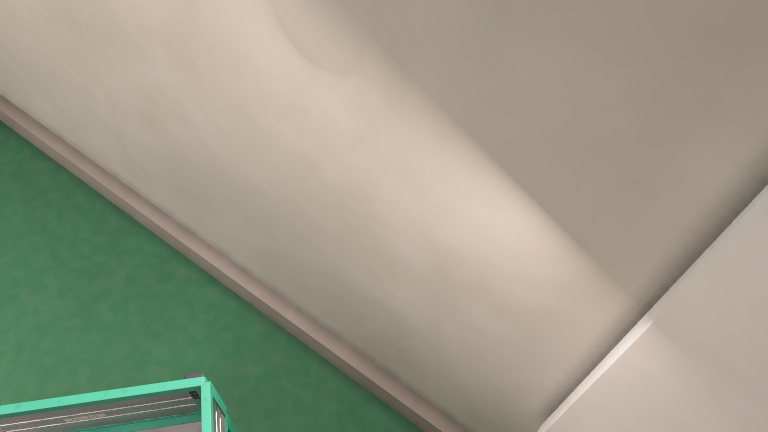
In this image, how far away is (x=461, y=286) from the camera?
1355 millimetres

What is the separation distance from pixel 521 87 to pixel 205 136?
976mm

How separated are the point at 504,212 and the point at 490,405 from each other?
0.816m

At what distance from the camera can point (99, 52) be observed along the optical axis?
1656 mm

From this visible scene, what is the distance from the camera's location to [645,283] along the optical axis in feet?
3.245

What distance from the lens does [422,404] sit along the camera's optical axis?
2.007 meters

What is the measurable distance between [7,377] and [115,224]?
0.614 meters

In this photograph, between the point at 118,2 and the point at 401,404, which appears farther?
the point at 401,404

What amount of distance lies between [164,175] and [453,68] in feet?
4.454

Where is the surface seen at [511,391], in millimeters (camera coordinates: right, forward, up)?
(302, 1576, -416)

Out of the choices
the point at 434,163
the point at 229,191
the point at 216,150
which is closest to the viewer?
the point at 434,163

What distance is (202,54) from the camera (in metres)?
1.332

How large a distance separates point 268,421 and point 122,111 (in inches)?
40.50

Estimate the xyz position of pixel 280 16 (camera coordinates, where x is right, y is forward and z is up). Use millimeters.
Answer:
(-168, 1078, 323)

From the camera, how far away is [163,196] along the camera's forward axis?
2.197 m

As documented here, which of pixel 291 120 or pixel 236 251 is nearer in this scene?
pixel 291 120

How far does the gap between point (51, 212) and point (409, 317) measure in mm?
1536

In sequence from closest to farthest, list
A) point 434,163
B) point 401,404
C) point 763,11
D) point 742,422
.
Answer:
point 763,11 → point 742,422 → point 434,163 → point 401,404

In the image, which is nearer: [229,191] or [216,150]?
[216,150]

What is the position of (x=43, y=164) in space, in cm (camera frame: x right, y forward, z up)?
(-130.7, 255.2, 19.8)

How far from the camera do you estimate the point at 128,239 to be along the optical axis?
239.6cm

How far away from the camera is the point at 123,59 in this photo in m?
1.595

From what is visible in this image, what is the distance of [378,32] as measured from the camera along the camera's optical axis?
0.958m
